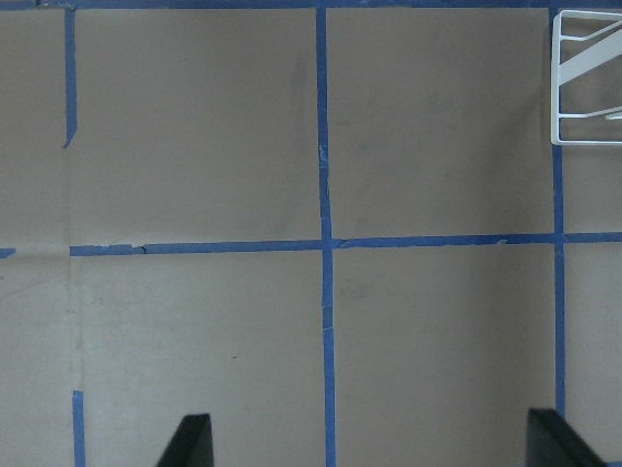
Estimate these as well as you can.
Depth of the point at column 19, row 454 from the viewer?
Roughly 51.1cm.
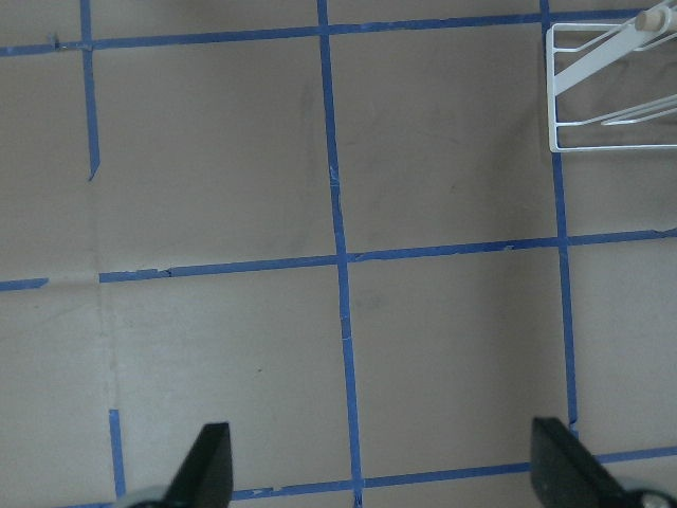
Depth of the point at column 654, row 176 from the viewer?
Roughly 53.0cm.
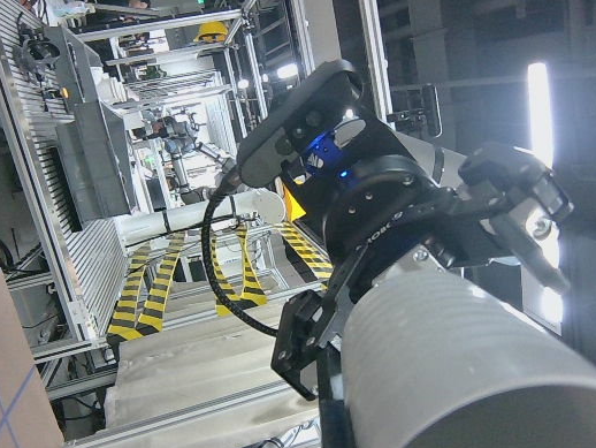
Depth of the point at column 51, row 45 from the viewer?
Roughly 195.3cm.
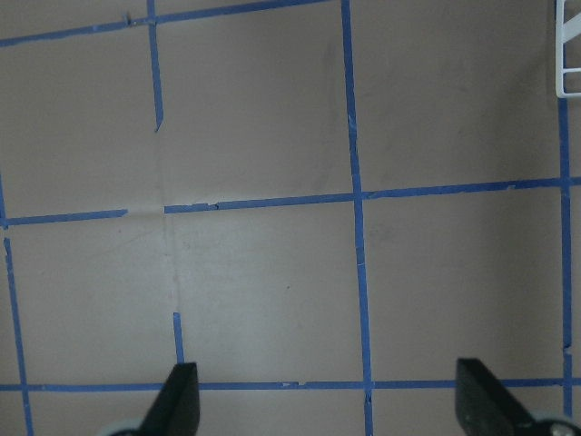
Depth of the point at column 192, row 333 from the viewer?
Roughly 56.4cm.
